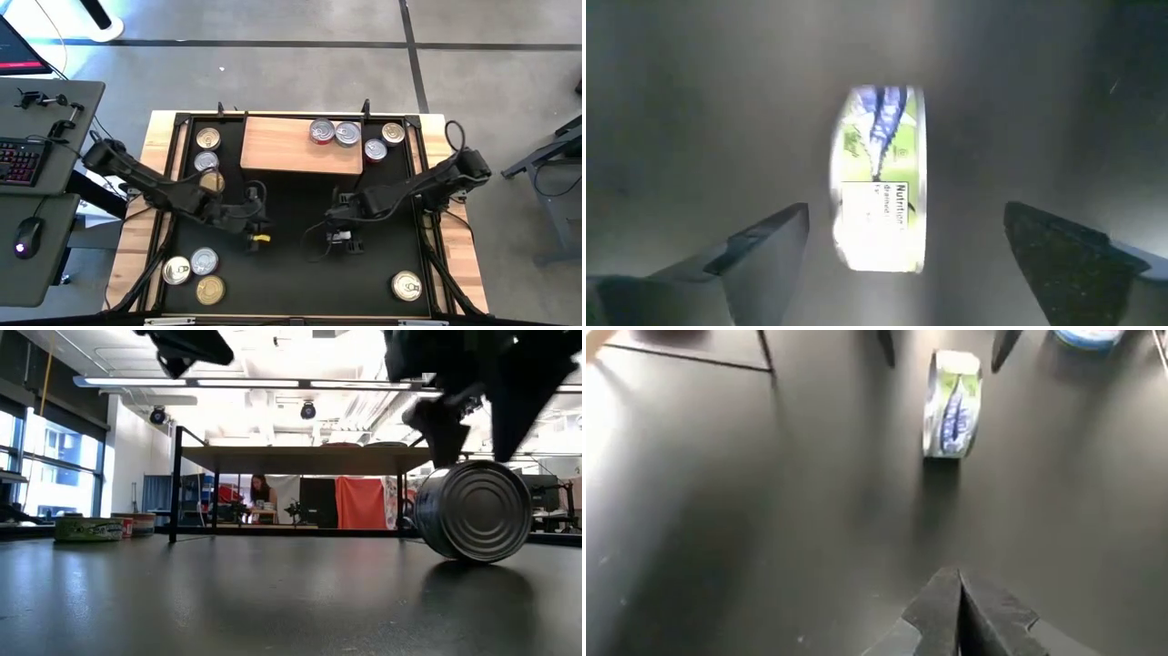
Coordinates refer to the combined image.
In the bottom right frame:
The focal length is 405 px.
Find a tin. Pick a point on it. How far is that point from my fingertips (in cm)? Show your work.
Where the fingertips would meet: at (960, 587), depth ~ 11.0 cm
Tin: at (951, 403), depth ~ 29.3 cm
Ahead = object depth - fingertip depth = 29.3 - 11.0 = 18.3 cm
Right of the fingertips ~ 1.0 cm
Down from the fingertips ~ -10.1 cm
Total distance = sqrt(ahead**2 + right**2 + down**2) = sqrt(18.3**2 + 1.0**2 + (-10.1)**2) = 20.9 cm
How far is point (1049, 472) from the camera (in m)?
0.361
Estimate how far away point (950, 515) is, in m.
0.329
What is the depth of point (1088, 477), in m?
0.362
